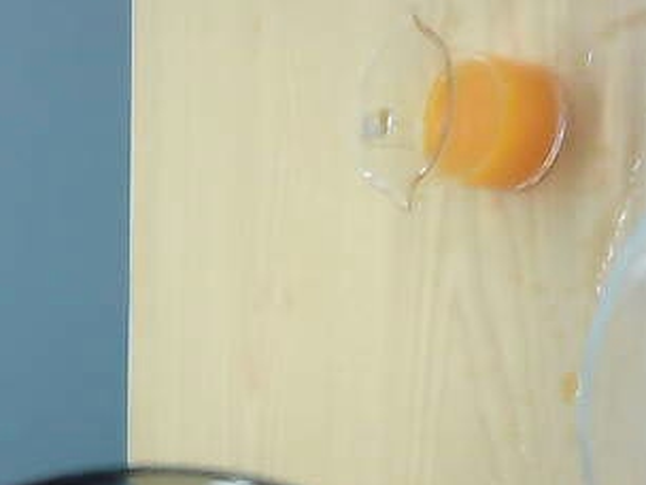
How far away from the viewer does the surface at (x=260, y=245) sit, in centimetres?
Close to 56.7 centimetres.
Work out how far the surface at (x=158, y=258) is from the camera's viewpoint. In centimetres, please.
Depth: 68.7 centimetres.
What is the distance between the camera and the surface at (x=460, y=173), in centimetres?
Looks like 37.5 centimetres.
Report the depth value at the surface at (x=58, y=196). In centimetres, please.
The depth is 69.8 centimetres.
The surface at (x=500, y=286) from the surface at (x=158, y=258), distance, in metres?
roughly 0.344 metres
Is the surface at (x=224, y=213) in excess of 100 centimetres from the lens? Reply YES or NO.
NO
